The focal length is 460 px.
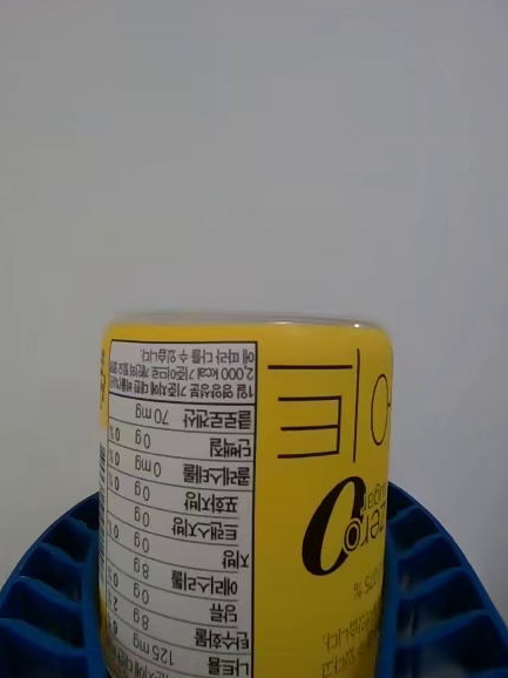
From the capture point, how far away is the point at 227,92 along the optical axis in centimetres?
28.6

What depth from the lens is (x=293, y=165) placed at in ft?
1.00

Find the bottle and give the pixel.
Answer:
(248, 524)

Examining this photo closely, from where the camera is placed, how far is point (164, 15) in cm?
27.2

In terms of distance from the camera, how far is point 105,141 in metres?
0.25

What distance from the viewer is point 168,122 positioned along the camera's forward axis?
0.26 metres

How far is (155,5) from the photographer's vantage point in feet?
0.89
